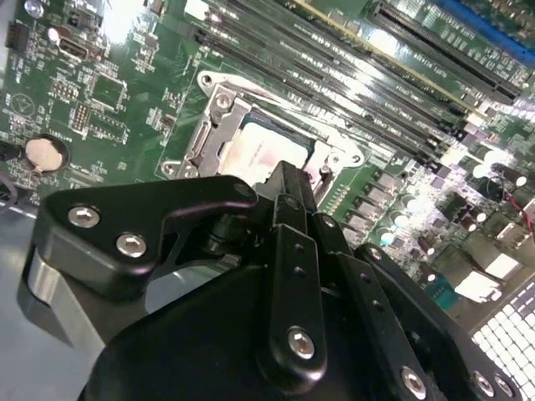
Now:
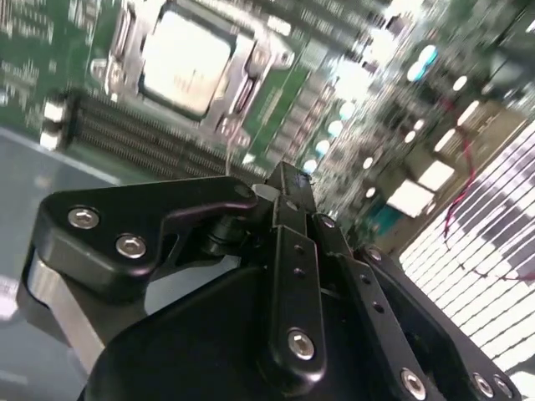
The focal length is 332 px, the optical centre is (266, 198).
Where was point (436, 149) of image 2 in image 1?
[498, 238]
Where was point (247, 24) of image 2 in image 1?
[324, 131]
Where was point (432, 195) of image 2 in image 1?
[496, 281]
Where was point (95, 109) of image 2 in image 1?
hidden
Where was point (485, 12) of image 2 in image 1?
out of view
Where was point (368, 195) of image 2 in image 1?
[429, 279]
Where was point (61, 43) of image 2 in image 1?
[135, 144]
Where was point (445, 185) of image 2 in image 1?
[510, 274]
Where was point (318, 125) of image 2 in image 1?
[381, 216]
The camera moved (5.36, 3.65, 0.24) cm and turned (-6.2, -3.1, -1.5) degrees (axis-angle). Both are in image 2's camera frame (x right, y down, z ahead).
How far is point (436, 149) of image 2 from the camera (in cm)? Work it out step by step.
Same point in image 1: (498, 238)
Lens distortion: small
With the camera's turn undone = (498, 238) rotated by (6.2, 3.1, 1.5) degrees = (523, 209)
Shift in x = 523 - 436 = 87 px
Pixels from centre = 523 - 266 = 257 px
Depth = (focal length × move right - pixels from centre × move ahead) / shift = (332 × 5.36 - 257 × 0.24) / 87 = (1779.52 - 61.68) / 87 = 1717.84 / 87 = 19.7 cm
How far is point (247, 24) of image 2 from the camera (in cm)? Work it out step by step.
Same point in image 1: (324, 131)
Lens distortion: small
With the camera's turn undone = (324, 131) rotated by (6.2, 3.1, 1.5) degrees = (347, 93)
Shift in x = 347 - 247 = 100 px
Pixels from centre = 347 - 266 = 81 px
Depth = (focal length × move right - pixels from centre × move ahead) / shift = (332 × 5.36 - 81 × 0.24) / 100 = (1779.52 - 19.44) / 100 = 1760.08 / 100 = 17.6 cm
